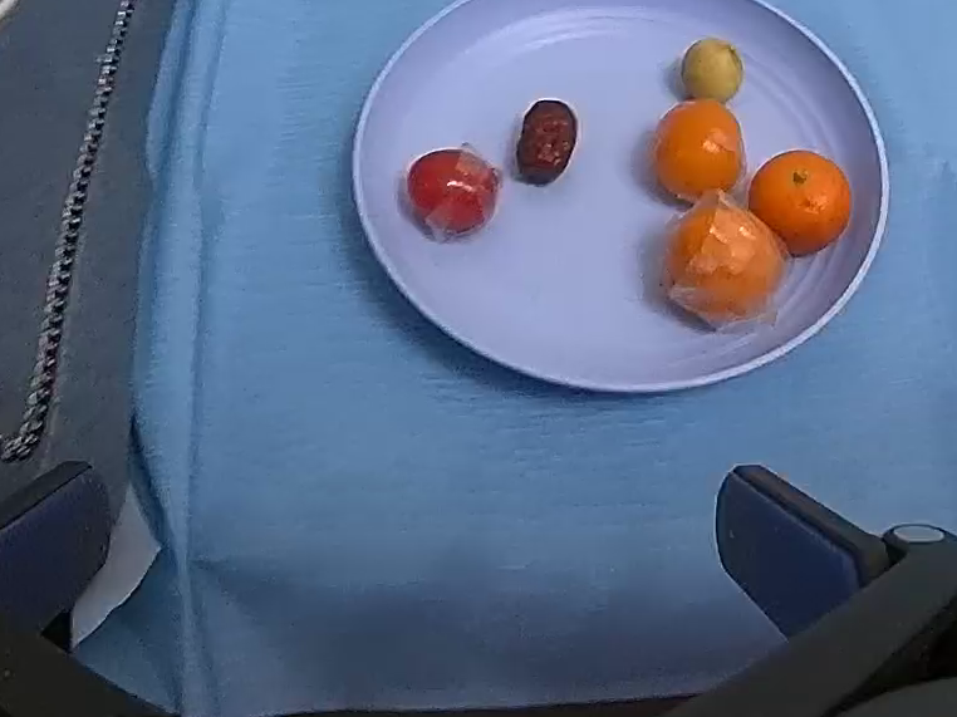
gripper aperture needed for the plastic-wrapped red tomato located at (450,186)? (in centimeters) 3.3 cm.
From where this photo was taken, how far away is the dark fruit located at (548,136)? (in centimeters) 35.1 cm.
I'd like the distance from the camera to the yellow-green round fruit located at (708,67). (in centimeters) 35.9 cm.
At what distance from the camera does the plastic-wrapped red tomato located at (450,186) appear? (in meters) 0.334 m.
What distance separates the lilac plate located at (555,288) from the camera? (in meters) 0.334 m.
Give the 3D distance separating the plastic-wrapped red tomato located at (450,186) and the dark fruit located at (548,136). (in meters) 0.046 m.
